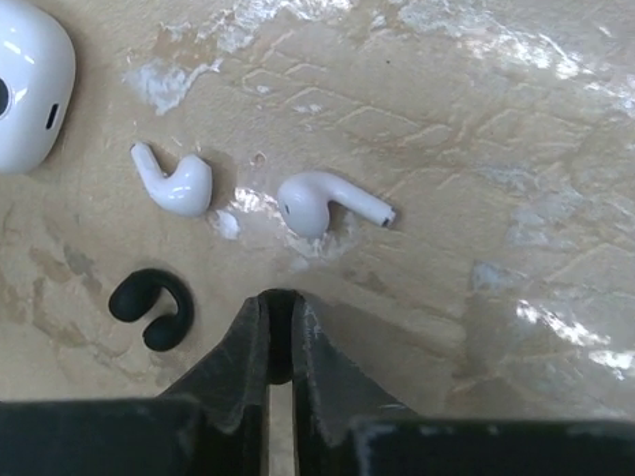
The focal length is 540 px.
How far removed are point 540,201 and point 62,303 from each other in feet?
0.53

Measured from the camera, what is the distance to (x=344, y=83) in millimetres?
147

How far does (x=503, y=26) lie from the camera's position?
0.13 metres

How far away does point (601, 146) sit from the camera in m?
0.13

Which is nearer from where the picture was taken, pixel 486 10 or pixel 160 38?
pixel 486 10

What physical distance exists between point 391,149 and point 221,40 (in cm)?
5.9

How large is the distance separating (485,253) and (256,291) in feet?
0.22

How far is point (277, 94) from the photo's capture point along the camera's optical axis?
0.501ft

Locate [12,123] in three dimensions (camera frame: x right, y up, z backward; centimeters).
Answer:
(-9.1, 3.4, -15.5)

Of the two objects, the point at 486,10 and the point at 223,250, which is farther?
the point at 223,250

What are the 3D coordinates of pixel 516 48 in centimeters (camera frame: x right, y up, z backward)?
(4.9, 4.6, -13.4)

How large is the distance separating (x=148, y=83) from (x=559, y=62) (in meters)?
0.12

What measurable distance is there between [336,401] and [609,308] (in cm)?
9.3

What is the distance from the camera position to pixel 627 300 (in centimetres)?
13.7

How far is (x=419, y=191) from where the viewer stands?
146mm

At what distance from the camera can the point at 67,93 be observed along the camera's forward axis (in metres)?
0.16

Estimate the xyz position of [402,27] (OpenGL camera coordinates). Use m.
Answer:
(0.022, 0.054, -0.141)

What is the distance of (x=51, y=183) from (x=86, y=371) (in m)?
0.07

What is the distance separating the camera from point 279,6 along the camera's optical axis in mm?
148

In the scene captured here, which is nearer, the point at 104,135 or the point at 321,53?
the point at 321,53

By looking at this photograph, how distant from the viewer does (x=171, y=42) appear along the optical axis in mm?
159
